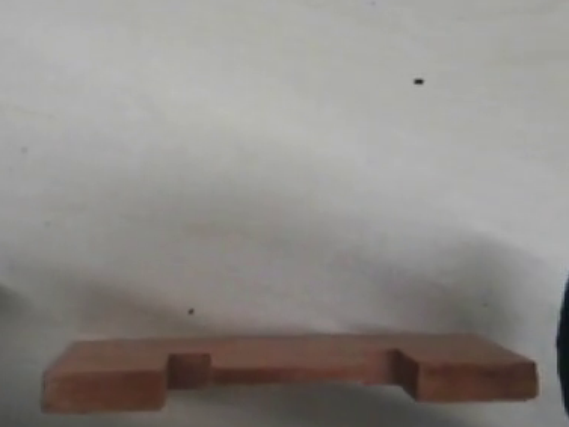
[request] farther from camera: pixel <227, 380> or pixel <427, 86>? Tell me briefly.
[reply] That's pixel <427, 86>.
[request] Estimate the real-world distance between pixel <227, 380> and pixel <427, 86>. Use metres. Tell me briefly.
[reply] Approximately 0.067m.
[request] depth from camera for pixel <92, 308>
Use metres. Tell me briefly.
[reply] That's 0.136m.
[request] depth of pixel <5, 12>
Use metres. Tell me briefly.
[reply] About 0.135m from the camera.
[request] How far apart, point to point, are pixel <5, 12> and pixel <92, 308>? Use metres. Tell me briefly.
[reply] Best guess: 0.058m.
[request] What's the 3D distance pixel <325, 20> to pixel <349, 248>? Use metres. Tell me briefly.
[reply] Roughly 0.044m.
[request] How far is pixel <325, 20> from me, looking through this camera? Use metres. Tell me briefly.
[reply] 0.142m from the camera.
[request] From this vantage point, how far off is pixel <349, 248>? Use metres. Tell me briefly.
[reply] About 0.142m from the camera.
